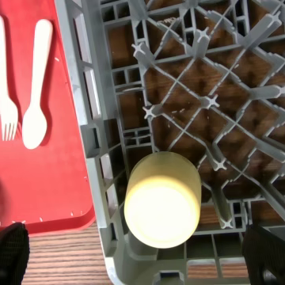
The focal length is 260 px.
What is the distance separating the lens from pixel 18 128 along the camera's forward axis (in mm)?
335

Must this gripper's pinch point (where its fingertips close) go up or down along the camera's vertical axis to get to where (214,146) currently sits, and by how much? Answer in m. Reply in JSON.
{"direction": "up", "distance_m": 0.030}

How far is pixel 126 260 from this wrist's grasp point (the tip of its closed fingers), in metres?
0.18

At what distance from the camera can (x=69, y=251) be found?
0.35 m

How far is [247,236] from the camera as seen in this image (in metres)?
0.09

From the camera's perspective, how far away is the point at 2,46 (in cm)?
31.4

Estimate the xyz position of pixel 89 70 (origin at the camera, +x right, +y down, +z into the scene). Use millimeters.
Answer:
(-48, -65, 233)

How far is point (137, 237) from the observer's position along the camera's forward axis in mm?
192

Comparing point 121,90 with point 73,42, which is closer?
point 73,42

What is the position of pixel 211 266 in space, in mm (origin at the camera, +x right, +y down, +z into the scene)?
(68, 122, 253)

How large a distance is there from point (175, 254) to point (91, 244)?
0.430 ft

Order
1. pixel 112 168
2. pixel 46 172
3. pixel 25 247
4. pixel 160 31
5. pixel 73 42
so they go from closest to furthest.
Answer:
1. pixel 25 247
2. pixel 73 42
3. pixel 112 168
4. pixel 160 31
5. pixel 46 172

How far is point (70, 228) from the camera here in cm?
33.5

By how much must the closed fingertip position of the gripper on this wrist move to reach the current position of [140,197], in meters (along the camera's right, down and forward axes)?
(0.001, 0.006, 0.094)

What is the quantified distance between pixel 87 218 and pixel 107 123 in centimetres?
14.1

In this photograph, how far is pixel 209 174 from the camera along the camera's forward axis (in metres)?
0.30

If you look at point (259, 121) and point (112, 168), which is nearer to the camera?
point (112, 168)

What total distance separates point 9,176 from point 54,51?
180 mm

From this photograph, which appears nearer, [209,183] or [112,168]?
[112,168]

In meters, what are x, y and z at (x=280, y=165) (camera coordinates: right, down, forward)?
(0.150, 0.025, 0.283)

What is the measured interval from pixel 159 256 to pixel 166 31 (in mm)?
239

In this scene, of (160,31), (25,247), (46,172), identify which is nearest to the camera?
(25,247)

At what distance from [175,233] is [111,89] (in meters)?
0.17

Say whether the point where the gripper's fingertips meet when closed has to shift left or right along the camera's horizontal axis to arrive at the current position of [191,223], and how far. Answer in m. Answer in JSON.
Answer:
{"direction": "right", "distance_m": 0.038}

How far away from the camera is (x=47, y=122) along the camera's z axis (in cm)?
32.7

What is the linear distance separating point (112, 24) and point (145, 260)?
25.7cm

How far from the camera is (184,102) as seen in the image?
29.7 centimetres
